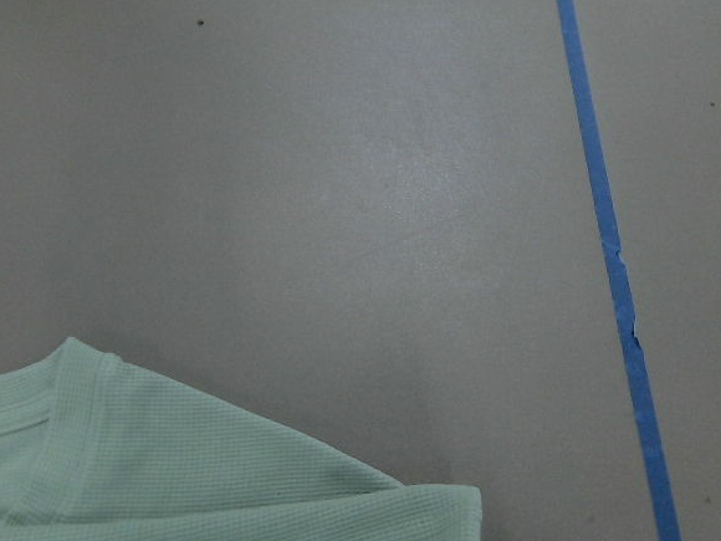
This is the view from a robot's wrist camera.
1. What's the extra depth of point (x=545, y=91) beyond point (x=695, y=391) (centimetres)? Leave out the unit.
5.4
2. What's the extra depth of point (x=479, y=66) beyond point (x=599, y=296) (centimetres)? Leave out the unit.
4.4
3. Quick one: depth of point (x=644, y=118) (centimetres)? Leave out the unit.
32.6
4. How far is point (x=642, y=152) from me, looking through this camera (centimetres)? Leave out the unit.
31.8
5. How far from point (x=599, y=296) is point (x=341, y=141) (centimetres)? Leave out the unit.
15.5
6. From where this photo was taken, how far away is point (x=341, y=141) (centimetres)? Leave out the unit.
30.8
